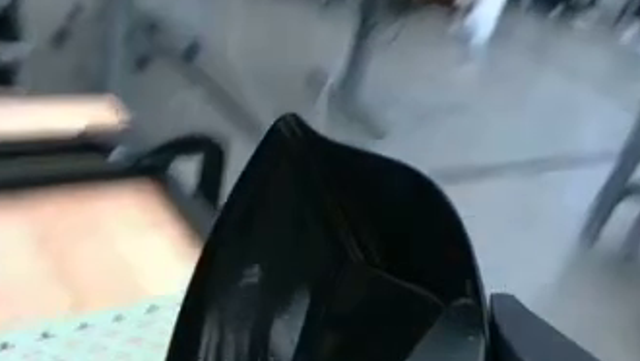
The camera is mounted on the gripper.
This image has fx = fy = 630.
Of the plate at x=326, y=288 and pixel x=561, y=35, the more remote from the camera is pixel x=561, y=35.
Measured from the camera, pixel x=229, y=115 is 277 cm away.
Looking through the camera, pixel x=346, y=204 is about 14 cm away.
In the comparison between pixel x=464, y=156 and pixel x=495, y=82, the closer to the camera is pixel x=464, y=156.
